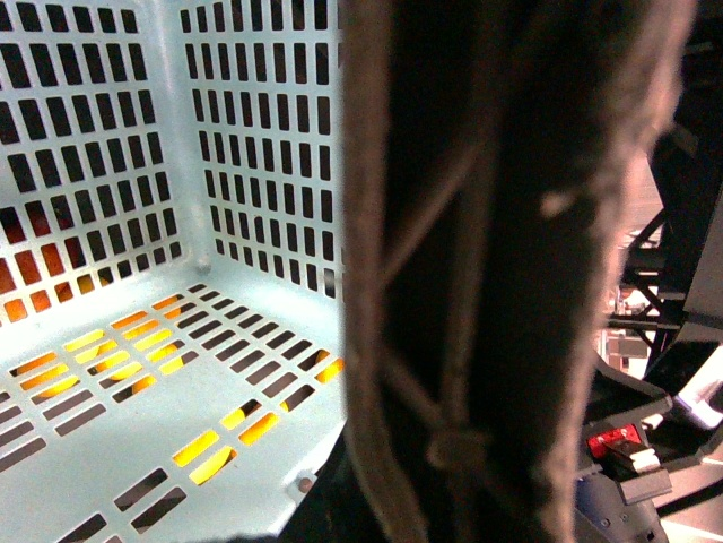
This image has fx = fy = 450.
Q1. The point at (296, 406) and the point at (90, 264): which of them is farther from the lens?
A1. the point at (90, 264)

Q2. Tell me how far it is between the point at (83, 98) and the point at (296, 406).
A2. approximately 220 millimetres

Q3. So how far away from us is the point at (128, 18) in this picture?
A3. approximately 249 millimetres

Q4. distance from the point at (90, 264) to the point at (128, 18)?
A4. approximately 147 millimetres

Q5. does the camera sit more than 510 millimetres from the point at (255, 197)
True or false?
A5. false

Q6. How far away does the point at (131, 484) sit from the point where this was shot?
A6. approximately 205 millimetres

Q7. What distance is the point at (33, 327) from the camera at?
A7. approximately 282 millimetres

